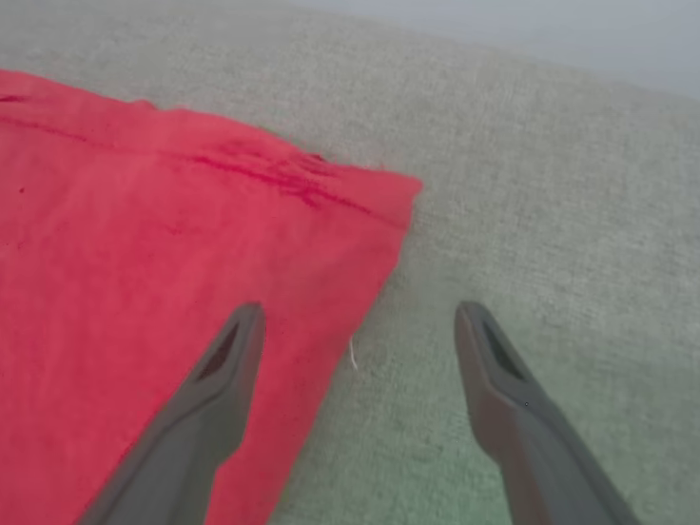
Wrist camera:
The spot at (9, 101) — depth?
The spot at (9, 101) sits about 8.0 in away.
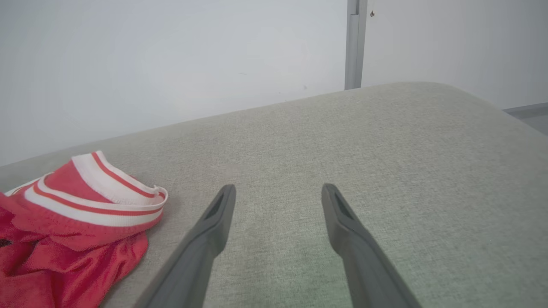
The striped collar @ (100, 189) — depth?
The striped collar @ (100, 189) sits about 6.2 in away.
